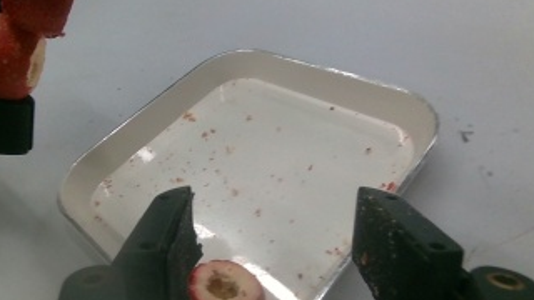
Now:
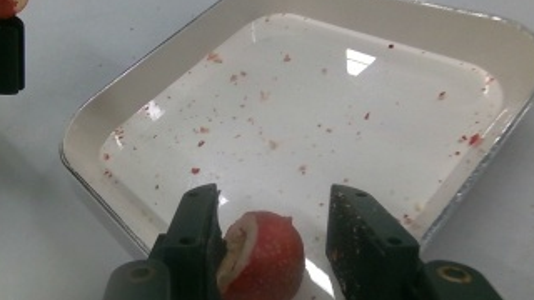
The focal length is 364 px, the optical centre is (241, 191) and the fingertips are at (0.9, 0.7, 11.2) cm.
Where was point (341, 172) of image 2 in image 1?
[288, 214]
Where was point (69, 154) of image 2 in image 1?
[65, 201]
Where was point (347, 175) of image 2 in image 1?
[293, 217]
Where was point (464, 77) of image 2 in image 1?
[386, 135]
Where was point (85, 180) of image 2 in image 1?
[79, 224]
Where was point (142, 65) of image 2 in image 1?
[129, 123]
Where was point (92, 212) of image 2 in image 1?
[84, 251]
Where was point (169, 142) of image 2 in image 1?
[150, 190]
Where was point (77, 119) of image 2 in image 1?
[73, 170]
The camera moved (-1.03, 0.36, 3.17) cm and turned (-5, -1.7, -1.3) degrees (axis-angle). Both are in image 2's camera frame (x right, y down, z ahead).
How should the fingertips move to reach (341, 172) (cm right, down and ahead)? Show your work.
Same point in image 1: (288, 214)
Lens distortion: small
Corrected for the turn = (288, 214) rotated by (5, 1.7, 1.3) degrees = (299, 183)
Shift in x = 299 − 341 = -42 px
Pixels from centre = 299 − 241 = 58 px
Depth = (focal length × move right − pixels from centre × move ahead) / shift = (364 × (-1.03) − 58 × 3.17) / (-42) = (-374.92 − 183.86) / (-42) = -558.78 / (-42) = 13.3 cm
Right of the camera = (x − centre x) × depth / focal length = (341 − 241) × 13.3 / 364 = 3.7 cm
Down from the camera = (y − centre y) × depth / focal length = (172 − 191) × 13.3 / 364 = -0.7 cm
From the fingertips = (right, down, depth) − fingertips = (3.7, -0.7, 13.3) − (0.9, 0.7, 11.2) = (2.8, -1.4, 2.1) cm
Between the fingers? no
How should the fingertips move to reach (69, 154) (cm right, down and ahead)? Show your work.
Same point in image 1: (65, 201)
Lens distortion: small, but the parallax is too slight for a reliable depth
Estimated depth ≈ 15.2 cm
Right of the camera = (x − centre x) × depth / focal length = (69 − 241) × 15.2 / 364 = -7.2 cm
Down from the camera = (y − centre y) × depth / focal length = (154 − 191) × 15.2 / 364 = -1.5 cm
From the fingertips = (right, down, depth) − fingertips = (-7.2, -1.5, 15.2) − (0.9, 0.7, 11.2) = (-8.1, -2.2, 4.0) cm
Between the fingers? no
